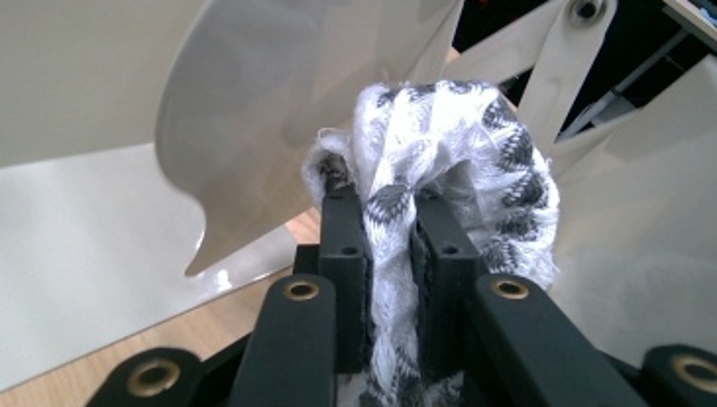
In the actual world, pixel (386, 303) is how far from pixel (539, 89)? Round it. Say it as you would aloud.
Three inches
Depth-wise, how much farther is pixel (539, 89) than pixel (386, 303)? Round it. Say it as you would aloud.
Two inches
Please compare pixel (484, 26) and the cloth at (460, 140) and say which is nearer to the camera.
The cloth at (460, 140)
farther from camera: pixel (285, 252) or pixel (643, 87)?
Pixel (643, 87)
